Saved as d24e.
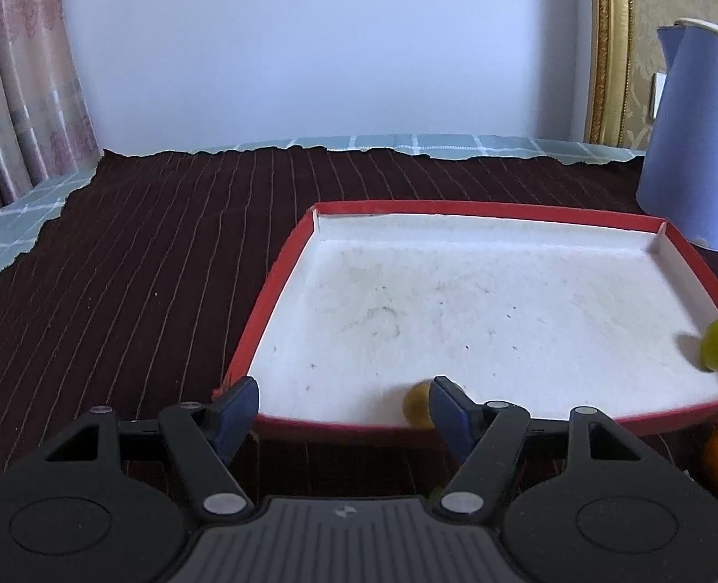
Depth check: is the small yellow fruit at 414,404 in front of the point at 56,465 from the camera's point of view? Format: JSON {"answer": false}
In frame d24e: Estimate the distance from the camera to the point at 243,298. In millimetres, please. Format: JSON {"answer_mm": 285}
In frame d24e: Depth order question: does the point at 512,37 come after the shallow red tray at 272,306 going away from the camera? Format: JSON {"answer": true}
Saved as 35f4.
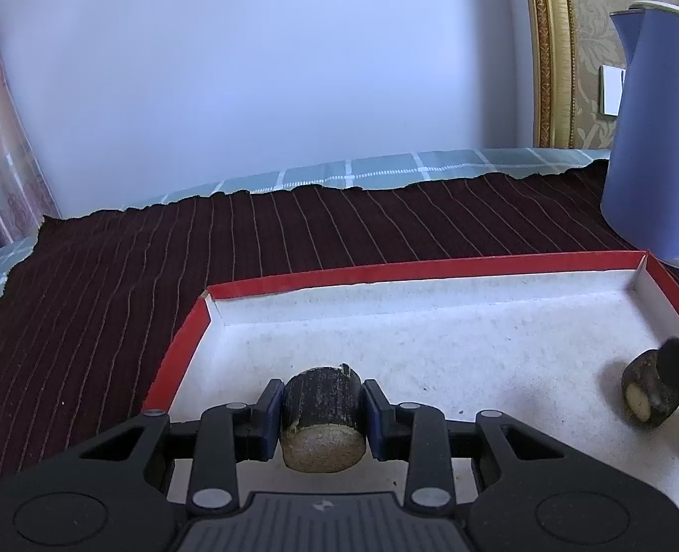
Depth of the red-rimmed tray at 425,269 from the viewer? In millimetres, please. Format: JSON {"answer_mm": 220}
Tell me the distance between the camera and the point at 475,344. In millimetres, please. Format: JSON {"answer_mm": 205}
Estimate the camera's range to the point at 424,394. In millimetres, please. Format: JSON {"answer_mm": 186}
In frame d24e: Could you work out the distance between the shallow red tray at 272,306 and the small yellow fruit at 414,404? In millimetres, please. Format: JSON {"answer_mm": 100}
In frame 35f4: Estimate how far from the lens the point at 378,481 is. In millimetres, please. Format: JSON {"answer_mm": 151}
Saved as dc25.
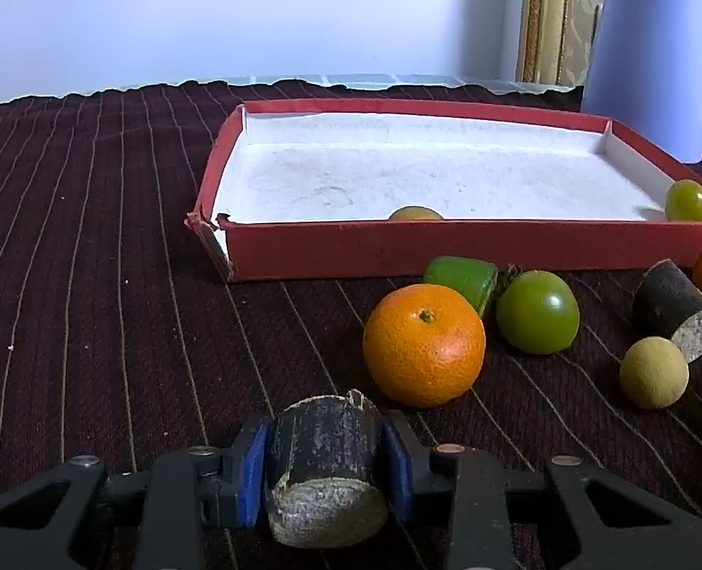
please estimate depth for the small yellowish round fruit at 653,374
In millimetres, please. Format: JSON {"answer_mm": 173}
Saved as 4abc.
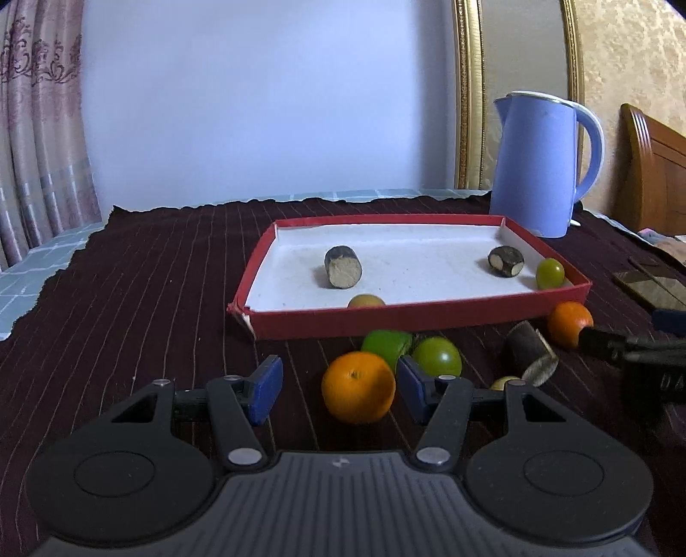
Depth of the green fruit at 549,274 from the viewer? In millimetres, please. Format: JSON {"answer_mm": 278}
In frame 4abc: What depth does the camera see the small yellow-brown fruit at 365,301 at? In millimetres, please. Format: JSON {"answer_mm": 244}
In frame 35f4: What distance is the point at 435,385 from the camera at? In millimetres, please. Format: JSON {"answer_mm": 189}
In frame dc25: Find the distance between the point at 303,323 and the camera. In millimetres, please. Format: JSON {"answer_mm": 217}
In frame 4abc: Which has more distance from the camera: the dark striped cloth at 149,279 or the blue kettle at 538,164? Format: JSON {"answer": "blue kettle"}
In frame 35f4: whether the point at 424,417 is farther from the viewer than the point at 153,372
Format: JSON {"answer": false}
